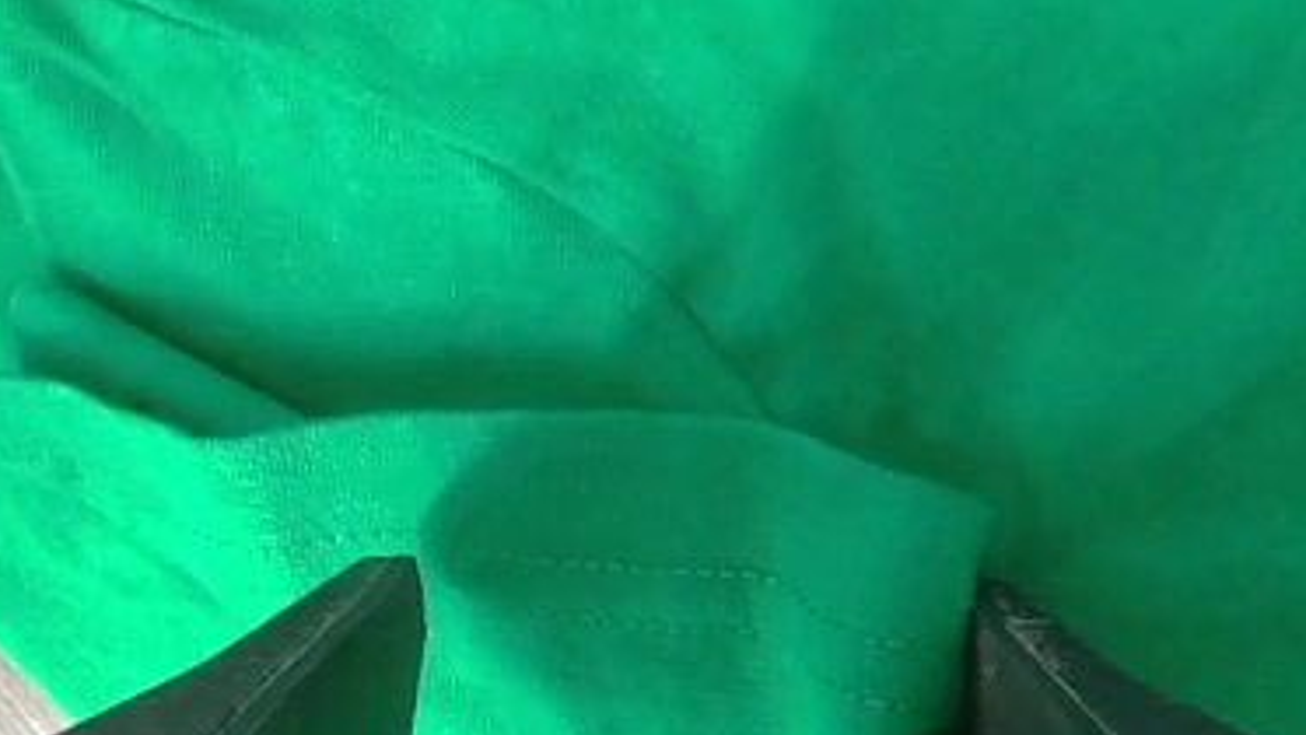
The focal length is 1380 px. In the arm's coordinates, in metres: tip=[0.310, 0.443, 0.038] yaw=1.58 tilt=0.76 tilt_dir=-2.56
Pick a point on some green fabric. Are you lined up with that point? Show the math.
Green fabric: pixel (723, 124)
Going straight down, the gripper lands at: (676, 601)
Error right in the picture ≈ -0.001 m
Error up in the picture ≈ 0.051 m
Picture right, in the arm's axes = (cos(yaw), sin(yaw)) = (cos(1.58), sin(1.58)) = (-0.009, 1.000)
Picture up, in the arm's axes = (-sin(yaw), cos(yaw)) = (-1.000, -0.009)
Move = error right × picture right + error up × picture up = -0.001 × (-0.009, 1.000) + 0.051 × (-1.000, -0.009) = (-0.051, -0.001) m
Target = tip + move = (0.310, 0.443) + (-0.051, -0.001) = (0.259, 0.442) m
Length of the move = √((-0.051)² + (-0.001)²) = 0.051 m
Lined up (within 0.02 m)? 0.051 ≥ 0.02, so no
